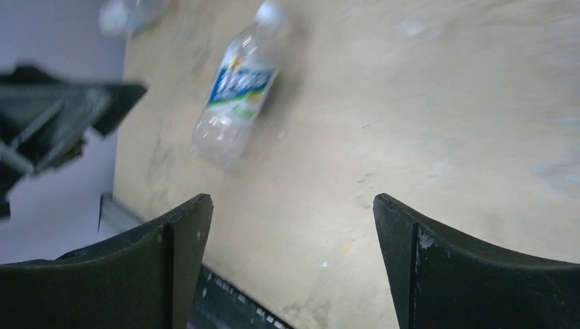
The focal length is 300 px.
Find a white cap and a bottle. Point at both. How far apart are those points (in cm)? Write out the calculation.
White cap: at (271, 15), depth ~ 33.4 cm
Bottle: at (248, 68), depth ~ 32.5 cm
Difference in the image plane ~ 6.9 cm
Depth difference = 33.4 - 32.5 = 0.9 cm
Straight-line distance = sqrt(difference in the image plane**2 + depth difference**2) = sqrt(6.9**2 + 0.9**2) = 7.0 cm
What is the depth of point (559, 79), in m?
0.214
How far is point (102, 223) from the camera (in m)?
0.712
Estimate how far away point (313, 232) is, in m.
0.348
